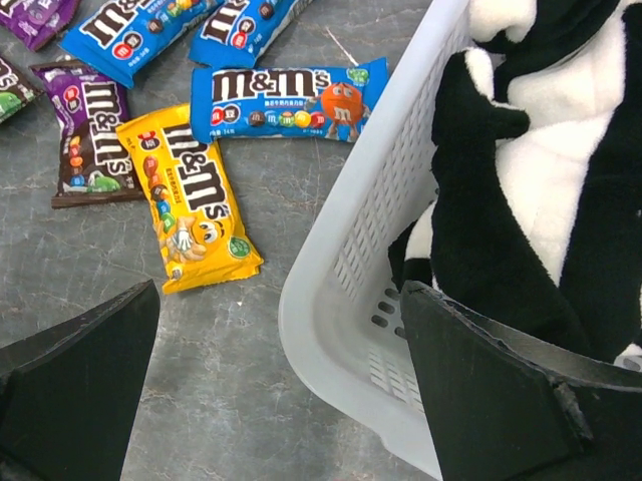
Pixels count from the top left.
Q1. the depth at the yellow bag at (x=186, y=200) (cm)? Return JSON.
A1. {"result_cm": 27}

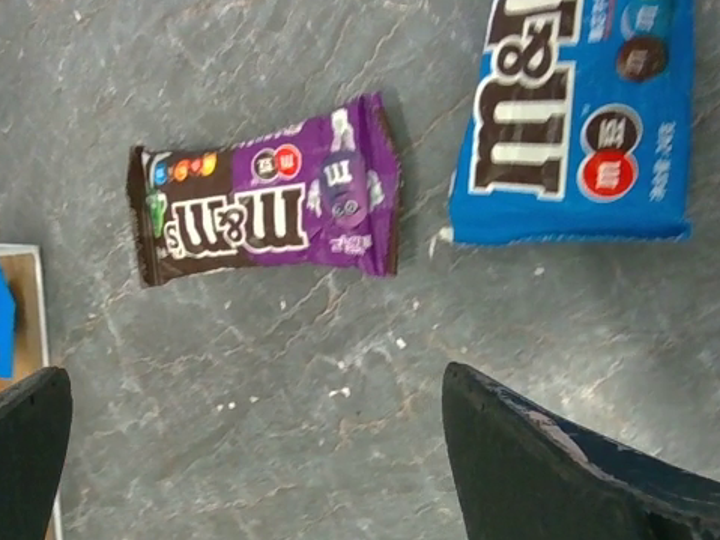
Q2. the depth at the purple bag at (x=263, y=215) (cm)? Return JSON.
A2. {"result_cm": 24}

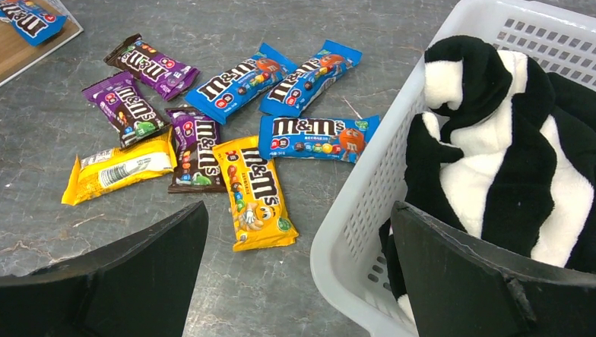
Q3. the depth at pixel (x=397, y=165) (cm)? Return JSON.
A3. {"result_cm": 31}

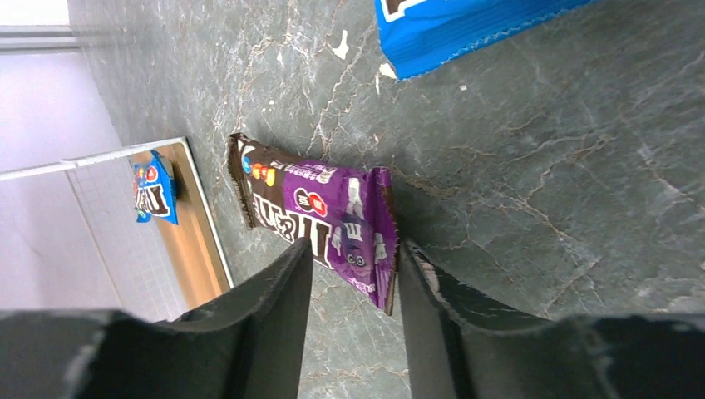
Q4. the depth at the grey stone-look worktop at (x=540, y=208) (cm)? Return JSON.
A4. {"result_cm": 10}

